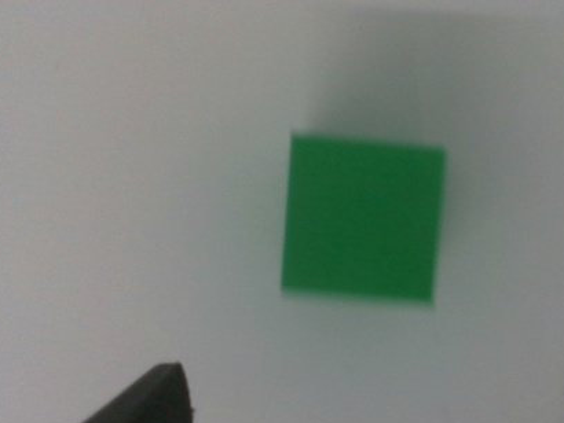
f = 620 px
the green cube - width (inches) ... 1.9
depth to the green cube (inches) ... 7.6
